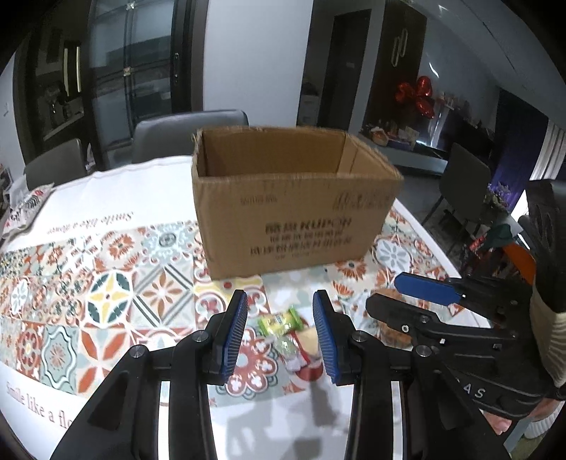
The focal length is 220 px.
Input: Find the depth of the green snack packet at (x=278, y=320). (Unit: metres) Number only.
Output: 0.230
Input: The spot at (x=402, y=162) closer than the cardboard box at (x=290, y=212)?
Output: No
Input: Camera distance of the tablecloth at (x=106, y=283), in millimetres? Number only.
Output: 239
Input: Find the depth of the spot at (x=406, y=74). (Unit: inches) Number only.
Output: 63.1
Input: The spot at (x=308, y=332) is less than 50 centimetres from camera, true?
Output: Yes
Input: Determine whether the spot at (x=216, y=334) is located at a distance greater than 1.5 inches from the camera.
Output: Yes
